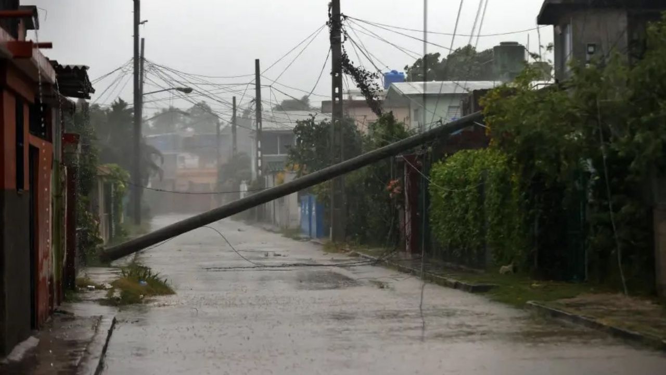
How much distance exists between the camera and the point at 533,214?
20.5 m

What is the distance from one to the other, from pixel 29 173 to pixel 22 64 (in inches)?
112

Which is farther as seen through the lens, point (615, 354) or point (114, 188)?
point (114, 188)

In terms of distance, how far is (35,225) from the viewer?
1335cm

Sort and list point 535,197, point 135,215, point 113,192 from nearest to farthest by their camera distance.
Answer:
point 535,197 → point 113,192 → point 135,215

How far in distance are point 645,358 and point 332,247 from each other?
26943 mm

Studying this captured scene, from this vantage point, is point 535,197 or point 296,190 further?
point 296,190

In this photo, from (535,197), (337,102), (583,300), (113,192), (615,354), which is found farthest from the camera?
(113,192)

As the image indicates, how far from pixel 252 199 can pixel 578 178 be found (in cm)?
880

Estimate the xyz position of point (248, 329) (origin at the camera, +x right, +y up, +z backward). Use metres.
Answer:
(-1.20, -2.02, -14.16)

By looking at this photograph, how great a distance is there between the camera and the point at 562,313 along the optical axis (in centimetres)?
1475

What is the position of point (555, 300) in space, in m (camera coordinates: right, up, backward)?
(3.73, -1.89, -16.61)

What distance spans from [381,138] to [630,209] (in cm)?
2049

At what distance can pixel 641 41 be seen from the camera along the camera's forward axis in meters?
22.5

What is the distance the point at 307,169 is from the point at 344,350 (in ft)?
125

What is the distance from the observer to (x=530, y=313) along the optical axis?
51.2ft

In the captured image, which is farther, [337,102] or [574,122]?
[337,102]

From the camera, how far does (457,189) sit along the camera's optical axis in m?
25.5

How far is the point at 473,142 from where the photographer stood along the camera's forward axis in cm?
3180

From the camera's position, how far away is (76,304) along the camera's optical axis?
17109 millimetres

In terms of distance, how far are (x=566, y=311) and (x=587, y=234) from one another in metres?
5.20

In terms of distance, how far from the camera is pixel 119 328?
14.5 metres

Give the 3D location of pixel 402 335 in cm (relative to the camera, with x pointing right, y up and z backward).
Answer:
(92, -195, -1310)
